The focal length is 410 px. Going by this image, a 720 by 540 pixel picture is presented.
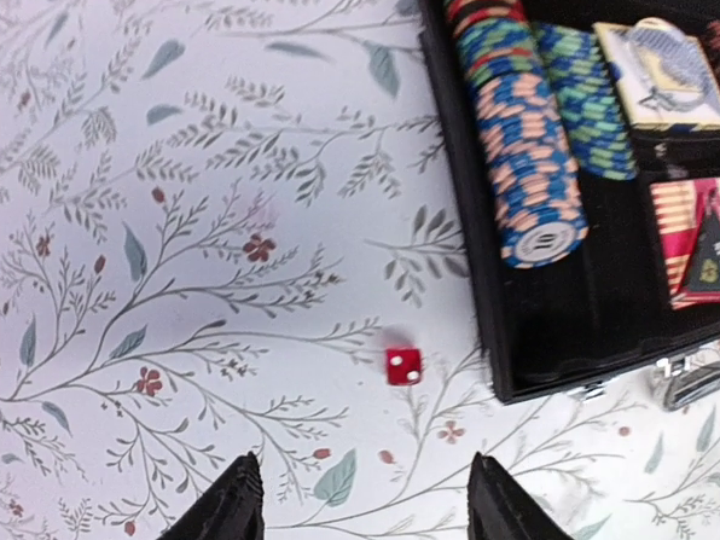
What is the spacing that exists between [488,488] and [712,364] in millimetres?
217

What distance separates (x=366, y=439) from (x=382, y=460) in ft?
0.045

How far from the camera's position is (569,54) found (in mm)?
164

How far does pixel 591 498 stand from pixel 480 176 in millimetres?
183

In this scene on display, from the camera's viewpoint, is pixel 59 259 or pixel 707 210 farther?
pixel 59 259

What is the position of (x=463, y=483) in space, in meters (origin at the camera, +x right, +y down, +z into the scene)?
(0.051, 0.106, 0.182)

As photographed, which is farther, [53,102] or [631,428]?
[53,102]

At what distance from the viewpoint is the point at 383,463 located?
18.3cm

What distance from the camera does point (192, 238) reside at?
194mm

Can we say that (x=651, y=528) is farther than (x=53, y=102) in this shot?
No

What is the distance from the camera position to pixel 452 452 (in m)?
0.183

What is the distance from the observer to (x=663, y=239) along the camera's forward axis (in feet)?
0.546

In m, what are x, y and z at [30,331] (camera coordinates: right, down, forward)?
(-0.197, 0.037, 0.190)

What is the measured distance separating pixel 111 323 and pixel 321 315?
0.114 metres

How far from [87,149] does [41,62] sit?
103 mm

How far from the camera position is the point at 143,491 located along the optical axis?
0.182m

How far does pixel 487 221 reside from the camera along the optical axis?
16.2cm

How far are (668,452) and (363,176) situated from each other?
23.8 cm

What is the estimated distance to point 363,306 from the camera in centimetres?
19.0

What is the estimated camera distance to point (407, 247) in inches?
7.57

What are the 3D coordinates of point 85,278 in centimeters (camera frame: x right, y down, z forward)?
(-15.1, 0.5, 19.3)
